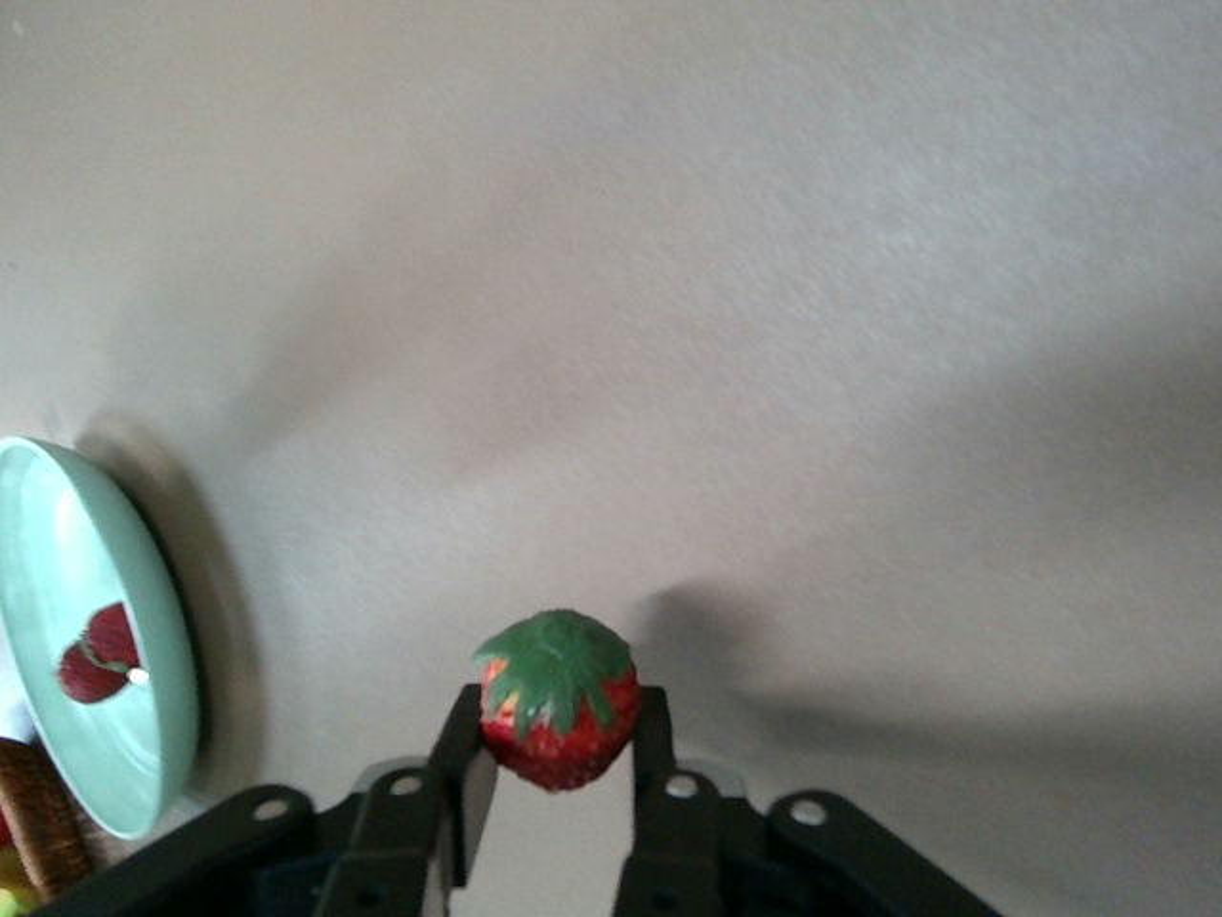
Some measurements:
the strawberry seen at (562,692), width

30 mm.

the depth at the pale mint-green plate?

377 mm.

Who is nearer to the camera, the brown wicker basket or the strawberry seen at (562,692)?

The strawberry.

